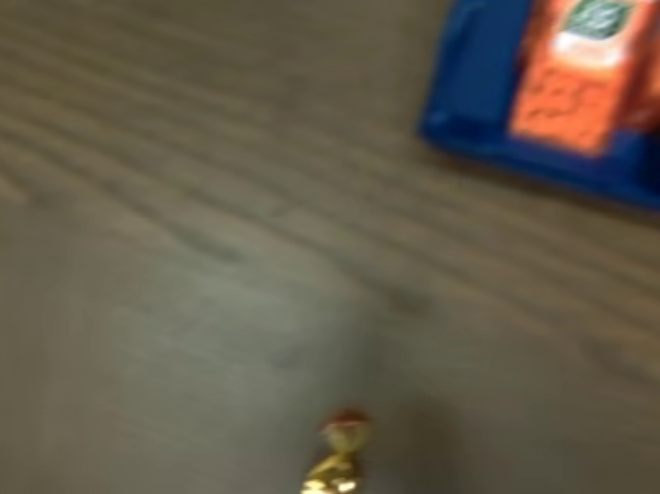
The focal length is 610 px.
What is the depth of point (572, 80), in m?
0.220
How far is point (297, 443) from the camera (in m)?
0.247
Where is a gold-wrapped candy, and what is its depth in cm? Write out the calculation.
Pixel: (332, 482)
Endpoints: (308, 473), (358, 492)
Size in the image = √((358 − 308)² + (492 − 473)²) = 53 px
Real size ≈ 2.1 cm
Distance = focal length × real size / size in the image = 610 × 2.1 / 53 = 24.2 cm
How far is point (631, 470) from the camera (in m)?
0.240
